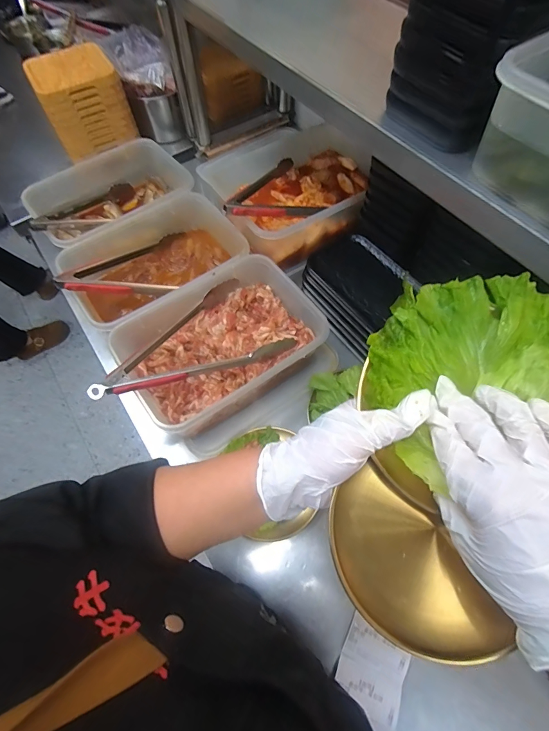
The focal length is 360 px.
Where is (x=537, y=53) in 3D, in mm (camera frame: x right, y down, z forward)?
(254, -301, 349)

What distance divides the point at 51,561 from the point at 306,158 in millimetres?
877

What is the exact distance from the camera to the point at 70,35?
1.050 metres

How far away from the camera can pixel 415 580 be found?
0.276 metres

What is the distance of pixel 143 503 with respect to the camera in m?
0.321

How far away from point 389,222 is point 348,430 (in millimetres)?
479

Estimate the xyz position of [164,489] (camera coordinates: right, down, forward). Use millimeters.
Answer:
(-90, 102, 297)

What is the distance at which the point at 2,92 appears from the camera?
102.2 cm

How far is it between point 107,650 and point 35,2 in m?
1.731

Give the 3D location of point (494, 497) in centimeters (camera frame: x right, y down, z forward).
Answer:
(12.6, 7.6, 20.9)

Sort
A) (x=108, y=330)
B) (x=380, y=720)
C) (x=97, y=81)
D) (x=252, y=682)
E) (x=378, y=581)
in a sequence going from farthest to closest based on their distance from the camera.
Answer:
(x=97, y=81)
(x=108, y=330)
(x=380, y=720)
(x=378, y=581)
(x=252, y=682)

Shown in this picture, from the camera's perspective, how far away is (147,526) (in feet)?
1.037

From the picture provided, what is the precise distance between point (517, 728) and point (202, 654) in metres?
0.454

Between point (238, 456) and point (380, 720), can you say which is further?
point (380, 720)

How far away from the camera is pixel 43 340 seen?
156.3cm

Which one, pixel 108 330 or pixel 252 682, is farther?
pixel 108 330

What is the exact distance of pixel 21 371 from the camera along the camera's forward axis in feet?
5.178

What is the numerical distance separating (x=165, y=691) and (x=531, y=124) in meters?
0.520

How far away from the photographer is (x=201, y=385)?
0.584 meters

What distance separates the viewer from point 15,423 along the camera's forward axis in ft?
4.826

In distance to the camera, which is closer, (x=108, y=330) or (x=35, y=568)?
(x=35, y=568)

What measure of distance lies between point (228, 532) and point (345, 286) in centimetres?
45.2

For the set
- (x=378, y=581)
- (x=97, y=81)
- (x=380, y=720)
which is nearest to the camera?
(x=378, y=581)
